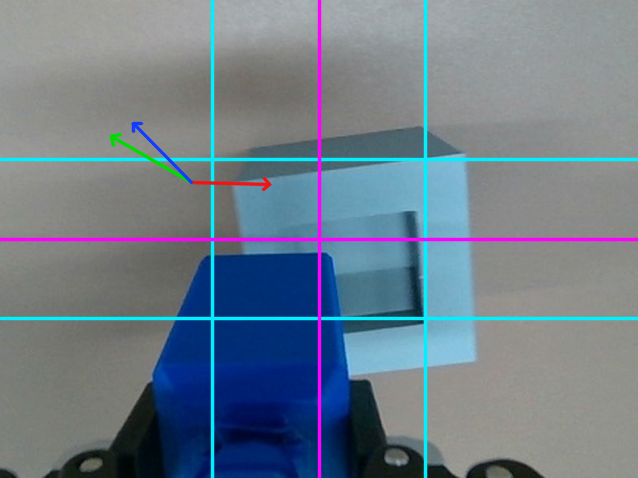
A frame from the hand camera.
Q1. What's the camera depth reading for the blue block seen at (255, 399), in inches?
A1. 5.1 inches

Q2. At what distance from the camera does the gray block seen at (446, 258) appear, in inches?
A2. 9.1 inches

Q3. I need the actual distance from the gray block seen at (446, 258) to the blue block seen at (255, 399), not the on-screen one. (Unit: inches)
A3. 4.9 inches

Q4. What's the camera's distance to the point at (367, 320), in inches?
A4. 9.7 inches

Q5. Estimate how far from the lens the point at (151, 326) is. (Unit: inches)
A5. 12.7 inches

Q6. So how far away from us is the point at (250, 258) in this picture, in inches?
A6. 7.5 inches

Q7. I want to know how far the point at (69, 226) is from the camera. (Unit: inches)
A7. 11.9 inches

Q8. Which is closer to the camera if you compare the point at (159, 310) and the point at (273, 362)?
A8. the point at (273, 362)

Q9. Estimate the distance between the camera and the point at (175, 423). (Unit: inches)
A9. 5.2 inches

